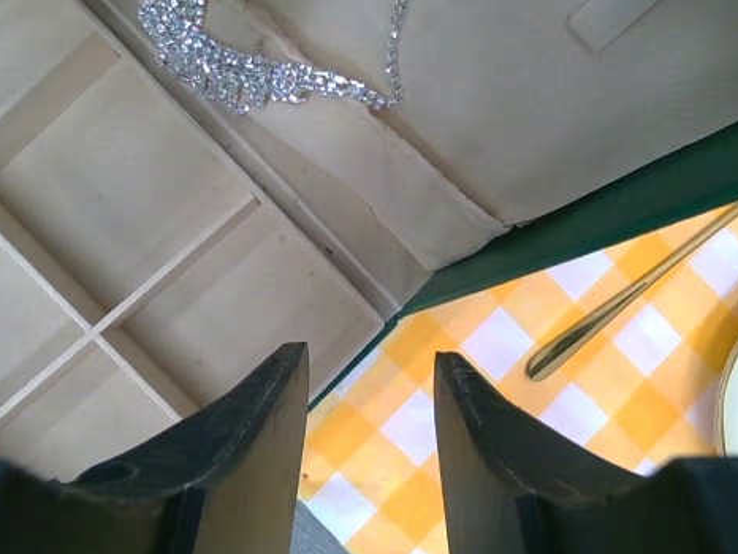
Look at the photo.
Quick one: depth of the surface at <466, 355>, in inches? approximately 11.0in
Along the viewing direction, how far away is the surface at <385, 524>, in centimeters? approximately 27.5cm
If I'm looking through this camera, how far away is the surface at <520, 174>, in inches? approximately 6.0in
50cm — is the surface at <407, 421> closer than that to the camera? yep
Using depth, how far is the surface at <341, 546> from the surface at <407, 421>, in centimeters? approximately 6.5cm
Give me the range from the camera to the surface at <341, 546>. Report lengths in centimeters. approximately 27.7cm
